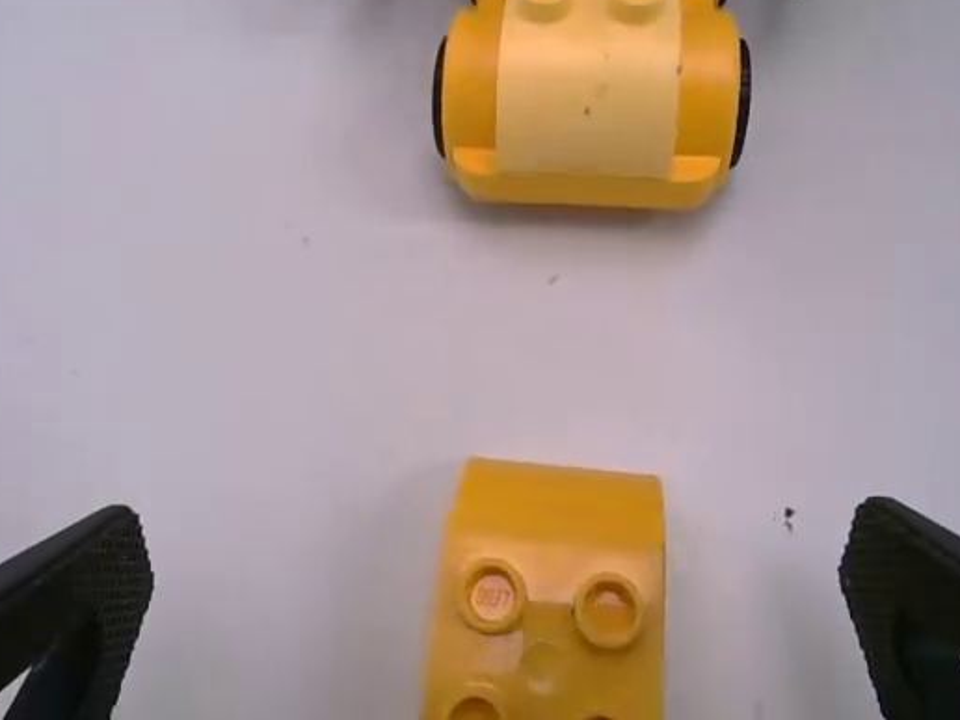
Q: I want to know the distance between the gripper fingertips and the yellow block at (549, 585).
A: Approximately 1.1 centimetres.
